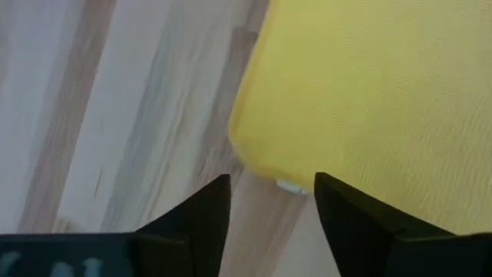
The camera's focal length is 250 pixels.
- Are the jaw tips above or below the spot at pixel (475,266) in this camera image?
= above
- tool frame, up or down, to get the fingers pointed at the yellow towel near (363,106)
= up
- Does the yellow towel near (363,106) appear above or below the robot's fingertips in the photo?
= above
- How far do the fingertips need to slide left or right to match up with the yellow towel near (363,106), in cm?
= right by 5.4
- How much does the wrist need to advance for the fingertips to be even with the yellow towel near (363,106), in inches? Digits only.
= 1.6
